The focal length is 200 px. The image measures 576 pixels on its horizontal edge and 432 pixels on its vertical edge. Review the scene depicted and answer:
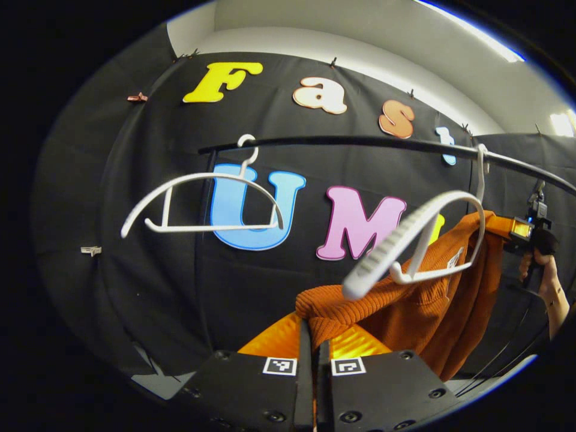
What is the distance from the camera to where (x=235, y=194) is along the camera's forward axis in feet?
1.990

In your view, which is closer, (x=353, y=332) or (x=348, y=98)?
(x=353, y=332)

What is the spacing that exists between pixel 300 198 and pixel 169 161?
1.700 feet

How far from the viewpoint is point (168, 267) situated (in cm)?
61.2

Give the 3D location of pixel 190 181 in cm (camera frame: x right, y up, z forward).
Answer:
(-34.8, 13.7, 60.7)

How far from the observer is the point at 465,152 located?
0.153 meters

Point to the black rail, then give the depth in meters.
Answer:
(350, 140), 0.235 meters

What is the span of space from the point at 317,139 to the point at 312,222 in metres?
0.421

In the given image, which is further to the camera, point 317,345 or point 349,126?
point 349,126

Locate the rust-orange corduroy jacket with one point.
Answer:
[411, 300]

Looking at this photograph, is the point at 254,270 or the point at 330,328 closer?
the point at 330,328

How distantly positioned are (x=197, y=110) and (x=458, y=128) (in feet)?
4.972

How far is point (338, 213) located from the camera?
2.159ft

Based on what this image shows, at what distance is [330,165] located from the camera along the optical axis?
26.04 inches

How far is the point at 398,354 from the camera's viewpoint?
0.176 feet

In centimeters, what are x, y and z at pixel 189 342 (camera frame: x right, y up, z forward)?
(-50.5, -67.1, 63.5)

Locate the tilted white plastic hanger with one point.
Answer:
(411, 239)

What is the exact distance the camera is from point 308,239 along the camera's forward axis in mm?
644

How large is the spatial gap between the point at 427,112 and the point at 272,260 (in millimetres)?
1198

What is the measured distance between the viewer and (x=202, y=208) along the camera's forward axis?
1.249ft
